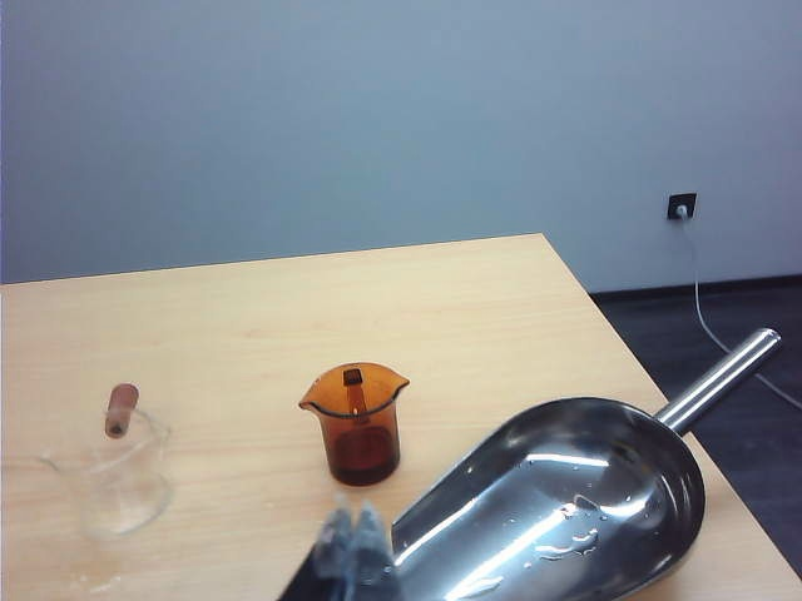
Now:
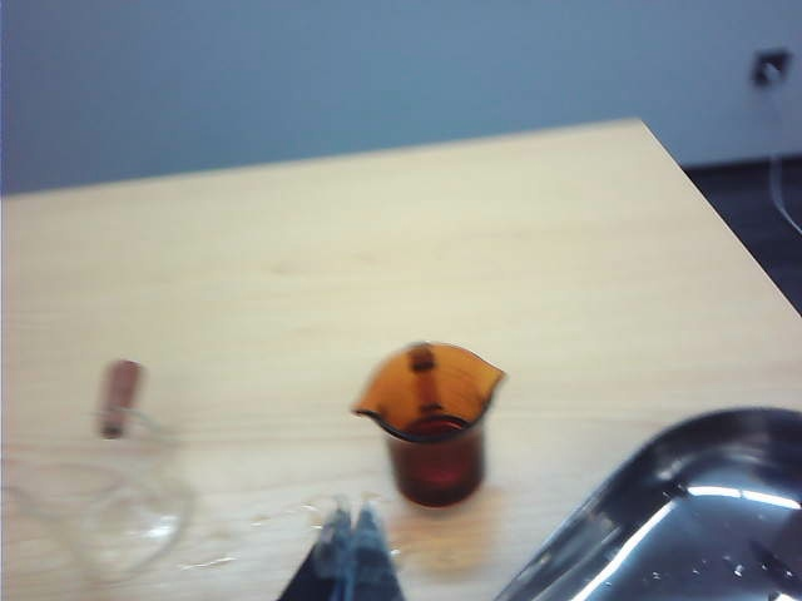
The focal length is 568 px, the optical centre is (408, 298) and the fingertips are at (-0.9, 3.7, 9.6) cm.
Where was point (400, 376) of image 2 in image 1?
[336, 386]
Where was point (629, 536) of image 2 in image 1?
[489, 487]
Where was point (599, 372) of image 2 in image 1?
[490, 400]
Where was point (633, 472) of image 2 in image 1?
[494, 444]
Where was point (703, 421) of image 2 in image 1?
[542, 408]
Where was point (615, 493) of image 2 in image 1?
[482, 459]
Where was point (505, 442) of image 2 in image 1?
[416, 445]
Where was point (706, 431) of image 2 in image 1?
[544, 416]
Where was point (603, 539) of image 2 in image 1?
[472, 490]
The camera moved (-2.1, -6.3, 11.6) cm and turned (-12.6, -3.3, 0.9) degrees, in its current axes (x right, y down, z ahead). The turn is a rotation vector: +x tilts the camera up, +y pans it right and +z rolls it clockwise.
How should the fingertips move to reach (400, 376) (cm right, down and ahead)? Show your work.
In image 1: (336, 386)
Lens distortion: small
Without the rotation = (336, 386) rotated by (12.6, 3.3, -0.9) degrees = (370, 261)
Shift in y = 261 − 376 = -115 px
Pixels from centre = 261 − 298 = -37 px
Depth = (focal length × move down − pixels from centre × move ahead) / shift = (568 × (-6.3) − (-37) × 11.6) / (-115) = (-3578.4 − (-429.2)) / (-115) = -3149.2 / (-115) = 27.4 cm
Right of the camera = (x − centre x) × depth / focal length = (400 − 408) × 27.4 / 568 = -0.4 cm
Down from the camera = (y − centre y) × depth / focal length = (376 − 298) × 27.4 / 568 = 3.8 cm
Offset = (right, down, depth) − fingertips = (-0.4, 3.8, 27.4) − (-0.9, 3.7, 9.6) = (0.5, 0.1, 17.8) cm
Between the fingers? no
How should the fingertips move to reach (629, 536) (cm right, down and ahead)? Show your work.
In image 1: (489, 487)
Lens distortion: small
Without the rotation = (489, 487) rotated by (12.6, 3.3, -0.9) degrees = (520, 355)
Shift in y = 355 − 536 = -181 px
Pixels from centre = 355 − 298 = 57 px
Depth = (focal length × move down − pixels from centre × move ahead) / shift = (568 × (-6.3) − 57 × 11.6) / (-181) = (-3578.4 − 661.2) / (-181) = -4239.6 / (-181) = 23.4 cm
Right of the camera = (x − centre x) × depth / focal length = (629 − 408) × 23.4 / 568 = 9.1 cm
Down from the camera = (y − centre y) × depth / focal length = (536 − 298) × 23.4 / 568 = 9.8 cm
Offset = (right, down, depth) − fingertips = (9.1, 9.8, 23.4) − (-0.9, 3.7, 9.6) = (10.0, 6.1, 13.8) cm
Between the fingers? no
